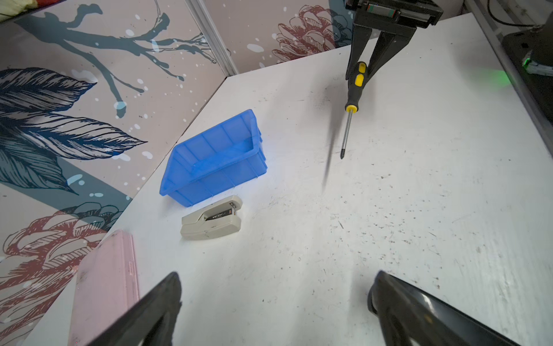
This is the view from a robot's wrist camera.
Input: Quick check: width of the blue bin located at column 196, row 178? No need to be exact. Tell me briefly.
Output: About 20 centimetres.
Input: please estimate depth for the pink case located at column 106, row 290
No need to be exact. Tell me briefly.
Output: The depth is 29 centimetres.
Input: Which is closer to where the photo was taken from, the screwdriver located at column 358, row 80 or the blue bin located at column 196, row 178? Tell me briefly.
Output: The screwdriver is closest.
